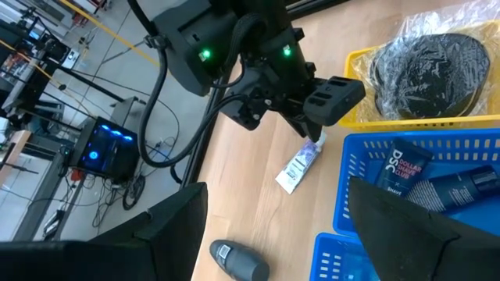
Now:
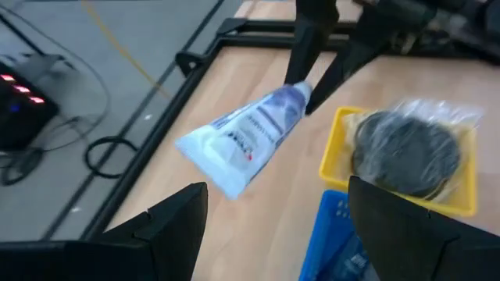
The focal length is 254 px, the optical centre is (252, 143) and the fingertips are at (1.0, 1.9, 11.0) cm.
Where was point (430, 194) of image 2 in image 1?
[464, 110]
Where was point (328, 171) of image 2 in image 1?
[350, 117]
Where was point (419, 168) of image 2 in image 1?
[443, 87]
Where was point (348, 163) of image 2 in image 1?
[371, 104]
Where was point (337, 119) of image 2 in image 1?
[348, 64]
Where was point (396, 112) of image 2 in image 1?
[403, 36]
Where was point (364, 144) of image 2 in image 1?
[381, 81]
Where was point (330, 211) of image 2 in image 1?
[358, 154]
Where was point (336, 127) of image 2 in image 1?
[348, 73]
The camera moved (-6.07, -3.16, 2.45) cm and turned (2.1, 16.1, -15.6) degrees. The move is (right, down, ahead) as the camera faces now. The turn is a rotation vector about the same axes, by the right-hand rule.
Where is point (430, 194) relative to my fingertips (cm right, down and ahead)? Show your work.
In image 1: (464, 110)
Lens distortion: small
Without the rotation = (464, 110) rotated by (-2.1, -16.1, 15.6) degrees = (364, 164)
Shift in x = 364 - 430 = -66 px
Pixels from centre = 364 - 252 = 112 px
Depth = (focal length * move right - pixels from centre * move ahead) / shift = (254 * (-6.07) - 112 * 2.45) / (-66) = (-1541.78 - 274.4) / (-66) = -1816.18 / (-66) = 27.5 cm
Right of the camera ~ 19.6 cm
Down from the camera ~ 5.7 cm
From the fingertips = (right, down, depth) - fingertips = (19.6, 5.7, 27.5) - (1.0, 1.9, 11.0) = (18.6, 3.8, 16.5) cm
Between the fingers? no
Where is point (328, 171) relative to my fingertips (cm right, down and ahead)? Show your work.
In image 1: (350, 117)
Lens distortion: small
Without the rotation = (350, 117) rotated by (-2.1, -16.1, 15.6) degrees = (277, 144)
Shift in x = 277 - 328 = -51 px
Pixels from centre = 277 - 252 = 25 px
Depth = (focal length * move right - pixels from centre * move ahead) / shift = (254 * (-6.07) - 25 * 2.45) / (-51) = (-1541.78 - 61.25) / (-51) = -1603.03 / (-51) = 31.4 cm
Right of the camera = (x - centre x) * depth / focal length = (328 - 252) * 31.4 / 254 = 9.4 cm
Down from the camera = (y - centre y) * depth / focal length = (171 - 143) * 31.4 / 254 = 3.5 cm
From the fingertips = (right, down, depth) - fingertips = (9.4, 3.5, 31.4) - (1.0, 1.9, 11.0) = (8.4, 1.6, 20.4) cm
Between the fingers? no
